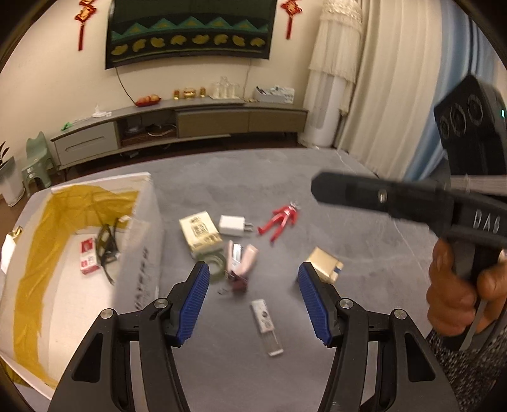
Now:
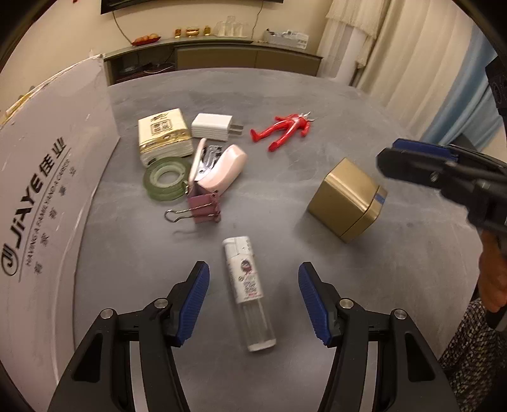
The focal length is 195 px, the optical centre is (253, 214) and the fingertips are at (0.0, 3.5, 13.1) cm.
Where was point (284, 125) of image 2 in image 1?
[279, 218]
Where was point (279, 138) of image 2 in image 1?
[277, 230]
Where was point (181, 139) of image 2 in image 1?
[216, 241]
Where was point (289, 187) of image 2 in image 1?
[285, 265]
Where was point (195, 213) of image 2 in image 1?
[235, 289]
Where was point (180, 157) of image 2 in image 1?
[216, 251]
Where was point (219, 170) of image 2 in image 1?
[244, 263]
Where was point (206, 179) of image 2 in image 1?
[237, 269]
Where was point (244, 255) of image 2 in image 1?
[263, 309]
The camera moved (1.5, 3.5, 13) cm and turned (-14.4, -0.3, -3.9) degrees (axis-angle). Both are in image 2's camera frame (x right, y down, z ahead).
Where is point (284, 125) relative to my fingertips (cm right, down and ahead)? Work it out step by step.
Same point in image 1: (279, 218)
Lens distortion: too large to triangulate
Depth ~ 23.9 cm
Right of the camera ~ 4.2 cm
Down from the camera ~ -11.9 cm
Offset = (right, down, depth) - fingertips = (4.2, -11.9, 23.9) - (0.0, 3.5, 13.1) = (4.2, -15.4, 10.8) cm
Between the fingers? no
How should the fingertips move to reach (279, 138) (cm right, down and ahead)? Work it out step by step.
Same point in image 1: (277, 230)
Lens distortion: too large to triangulate
Depth ~ 23.5 cm
Right of the camera ~ 3.3 cm
Down from the camera ~ -9.7 cm
Offset = (right, down, depth) - fingertips = (3.3, -9.7, 23.5) - (0.0, 3.5, 13.1) = (3.3, -13.2, 10.4) cm
Between the fingers? no
